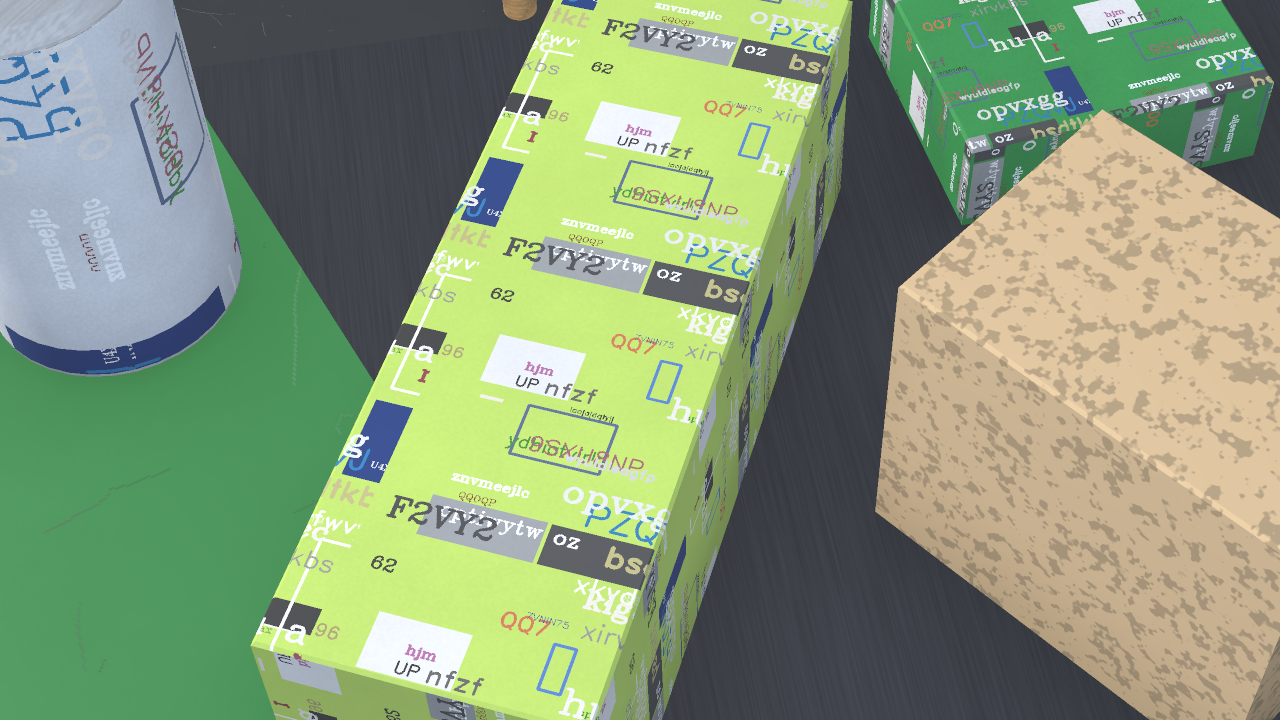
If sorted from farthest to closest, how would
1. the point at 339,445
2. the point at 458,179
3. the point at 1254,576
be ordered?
the point at 458,179 > the point at 339,445 > the point at 1254,576

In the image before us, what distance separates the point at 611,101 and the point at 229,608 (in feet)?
0.493

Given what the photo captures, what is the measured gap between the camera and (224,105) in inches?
24.28

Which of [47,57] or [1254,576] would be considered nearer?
[1254,576]

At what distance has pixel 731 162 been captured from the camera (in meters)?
0.503

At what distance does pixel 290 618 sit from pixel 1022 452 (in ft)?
0.514

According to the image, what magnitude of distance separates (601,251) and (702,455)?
0.053 metres

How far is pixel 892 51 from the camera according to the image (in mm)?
605

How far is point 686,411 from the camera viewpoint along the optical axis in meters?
0.461

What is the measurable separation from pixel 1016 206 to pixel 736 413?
8.1 cm

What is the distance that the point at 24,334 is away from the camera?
54.8 cm

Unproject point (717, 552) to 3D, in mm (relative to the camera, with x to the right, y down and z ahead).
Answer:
(19, 46, 520)

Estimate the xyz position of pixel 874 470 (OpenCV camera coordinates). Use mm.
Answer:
(58, 27, 536)

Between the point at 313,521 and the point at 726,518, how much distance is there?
0.380 ft

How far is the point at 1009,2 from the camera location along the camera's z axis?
23.22 inches

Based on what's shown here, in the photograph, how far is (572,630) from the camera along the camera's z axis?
0.430 metres

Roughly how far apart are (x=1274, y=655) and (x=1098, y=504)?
46mm

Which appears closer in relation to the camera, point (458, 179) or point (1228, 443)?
point (1228, 443)

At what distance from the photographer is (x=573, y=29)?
0.530 meters

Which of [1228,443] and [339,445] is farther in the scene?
[339,445]

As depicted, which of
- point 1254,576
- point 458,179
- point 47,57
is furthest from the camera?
point 458,179

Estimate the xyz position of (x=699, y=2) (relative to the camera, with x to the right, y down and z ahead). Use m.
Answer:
(0.015, -0.088, 0.534)

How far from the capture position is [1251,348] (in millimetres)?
445
